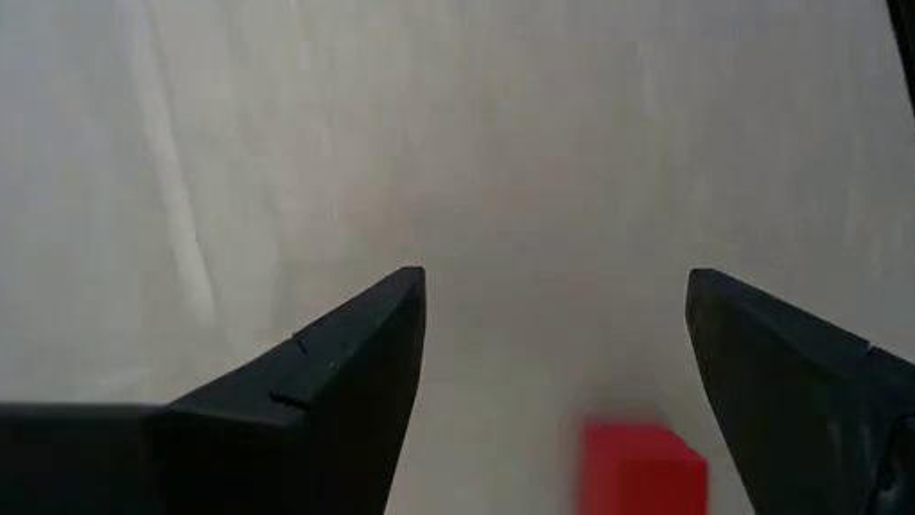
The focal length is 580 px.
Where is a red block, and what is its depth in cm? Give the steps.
Position in the image: (643, 467)
Edge pixels: (578, 467), (707, 467)
Size in pixels = 707 - 578 = 129 px
True size ≈ 3.9 cm
Distance from the camera = focal length × true size / size in pixels = 580 × 3.9 / 129 = 17.5 cm
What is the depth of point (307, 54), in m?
0.183
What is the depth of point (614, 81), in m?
0.196
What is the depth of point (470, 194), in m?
0.187
